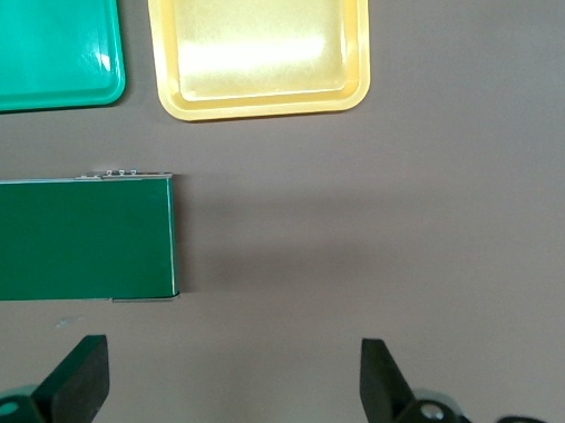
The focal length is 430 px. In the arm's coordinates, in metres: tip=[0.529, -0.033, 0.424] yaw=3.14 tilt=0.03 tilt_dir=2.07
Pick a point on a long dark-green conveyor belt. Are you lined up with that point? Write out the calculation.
Long dark-green conveyor belt: at (35, 240)
Going straight down, the gripper lands at: (251, 191)
Gap right in the image ≈ -0.264 m
Gap up in the image ≈ -0.047 m
Image right, in the arm's axes = (cos(yaw), sin(yaw)) = (cos(3.14), sin(3.14)) = (-1.000, 0.002)
Image up, in the arm's axes = (-sin(yaw), cos(yaw)) = (-0.002, -1.000)
Move = gap right × image right + gap up × image up = -0.264 × (-1.000, 0.002) + (-0.047) × (-0.002, -1.000) = (0.264, 0.046) m
Target = tip + move = (0.529, -0.033) + (0.264, 0.046) = (0.793, 0.013) m
Length of the move = √(0.264² + 0.046²) = 0.268 m
Lined up (within 0.02 m)? 0.268 ≥ 0.02, so no
